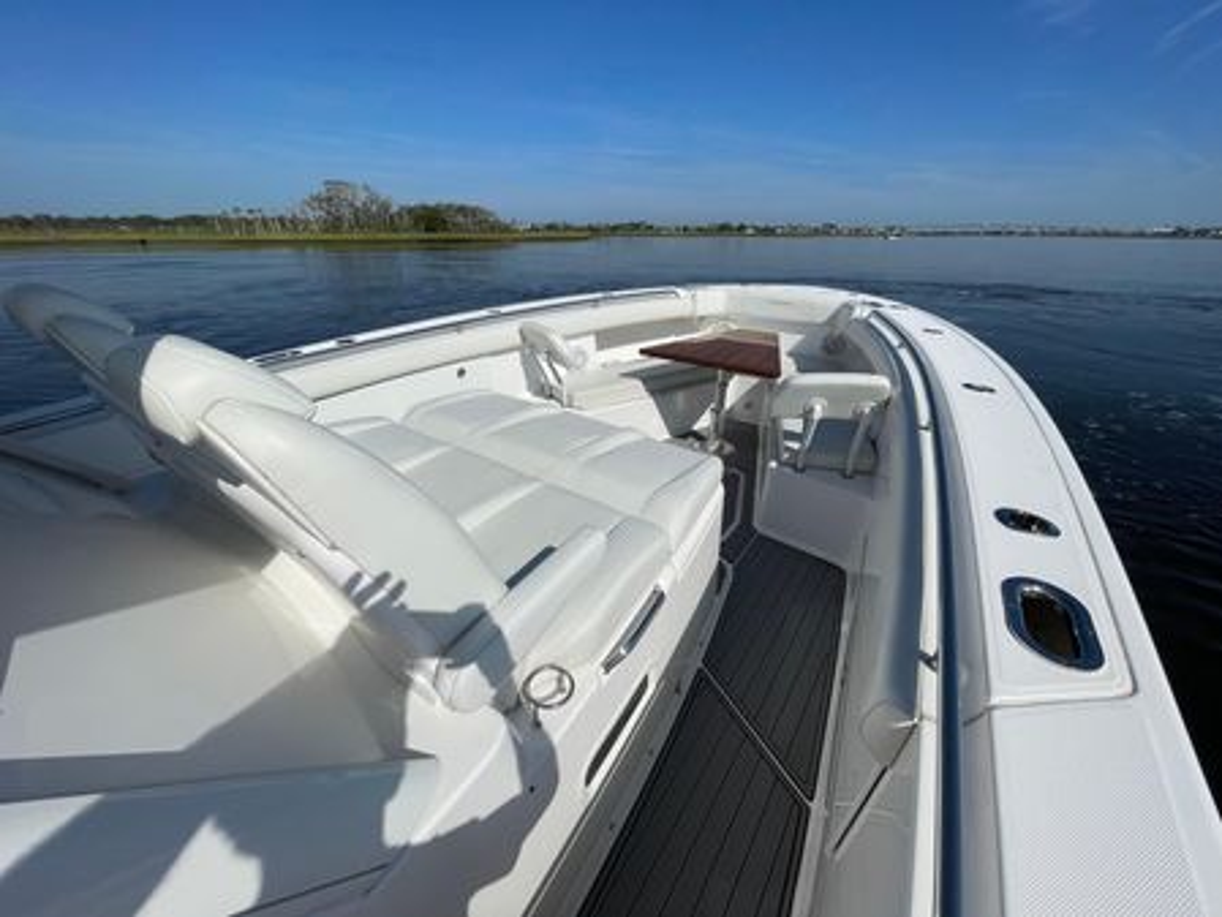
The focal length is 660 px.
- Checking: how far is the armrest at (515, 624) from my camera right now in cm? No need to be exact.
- Close to 137 centimetres.
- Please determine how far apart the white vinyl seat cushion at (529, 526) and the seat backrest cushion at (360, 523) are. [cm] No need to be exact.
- Roughly 75 centimetres.
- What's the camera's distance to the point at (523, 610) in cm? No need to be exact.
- 139 centimetres, roughly.
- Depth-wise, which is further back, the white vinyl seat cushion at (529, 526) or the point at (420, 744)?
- Farther: the white vinyl seat cushion at (529, 526)
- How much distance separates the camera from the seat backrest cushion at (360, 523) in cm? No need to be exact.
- The depth is 117 centimetres.
